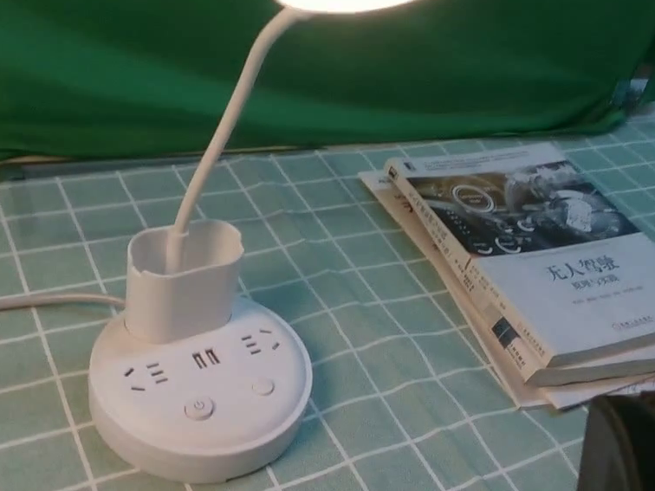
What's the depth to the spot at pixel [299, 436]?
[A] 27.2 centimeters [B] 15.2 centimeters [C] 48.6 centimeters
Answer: [C]
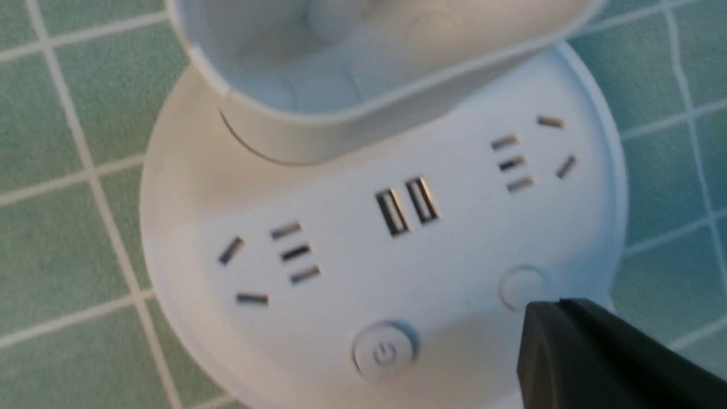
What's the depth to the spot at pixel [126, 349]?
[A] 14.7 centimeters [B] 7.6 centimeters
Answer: [A]
